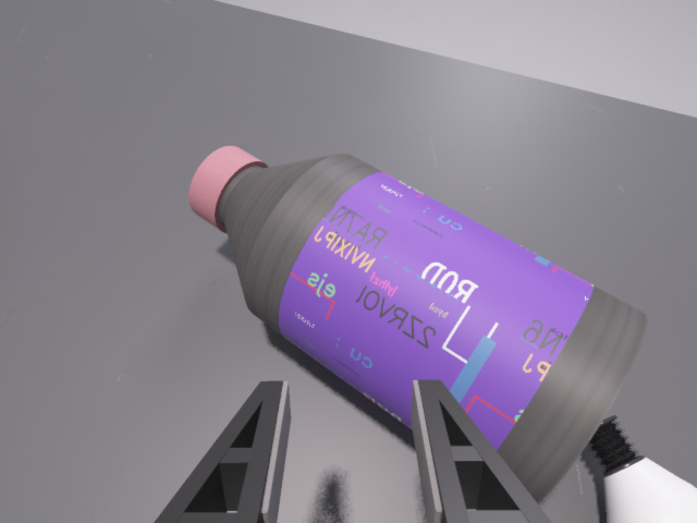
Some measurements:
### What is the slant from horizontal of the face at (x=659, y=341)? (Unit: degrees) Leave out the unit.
0

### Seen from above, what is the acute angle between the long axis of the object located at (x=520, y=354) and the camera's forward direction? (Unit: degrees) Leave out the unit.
50

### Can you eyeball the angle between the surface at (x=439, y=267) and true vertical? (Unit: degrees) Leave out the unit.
86

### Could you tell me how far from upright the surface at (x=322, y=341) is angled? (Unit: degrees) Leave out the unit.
20

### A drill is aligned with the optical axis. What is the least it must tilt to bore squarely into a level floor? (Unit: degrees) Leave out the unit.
31

